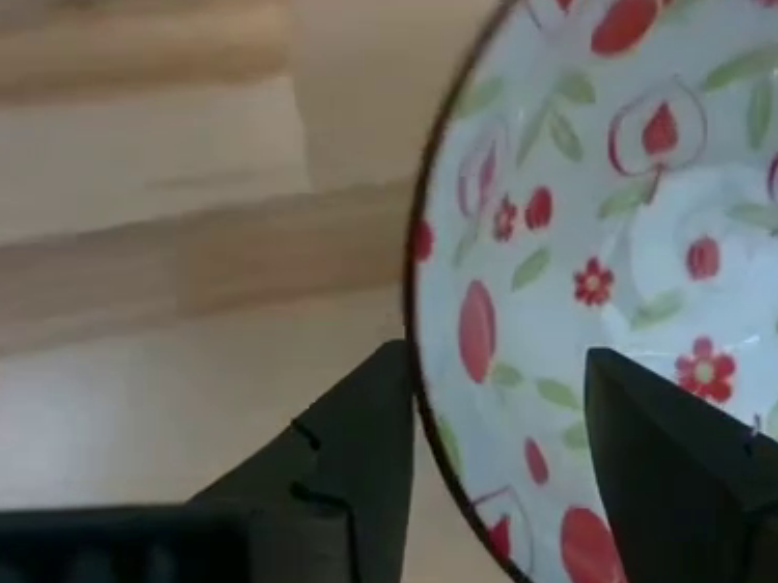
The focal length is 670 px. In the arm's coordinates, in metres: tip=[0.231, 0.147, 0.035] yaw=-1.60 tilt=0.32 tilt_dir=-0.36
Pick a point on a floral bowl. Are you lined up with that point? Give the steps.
Floral bowl: pixel (776, 231)
Going straight down, the gripper lands at: (507, 370)
Gap right in the image ≈ 0.058 m
Gap up in the image ≈ 0.023 m
Image right, in the arm's axes = (cos(yaw), sin(yaw)) = (cos(-1.60), sin(-1.60)) = (-0.029, -1.000)
Image up, in the arm's axes = (-sin(yaw), cos(yaw)) = (1.000, -0.029)
Move = gap right × image right + gap up × image up = 0.058 × (-0.029, -1.000) + 0.023 × (1.000, -0.029) = (0.021, -0.059) m
New position = tip + move = (0.231, 0.147) + (0.021, -0.059) = (0.252, 0.088) m
Length of the move = √(0.021² + (-0.059)²) = 0.063 m
Lined up (within 0.02 m)? 0.063 ≥ 0.02, so no
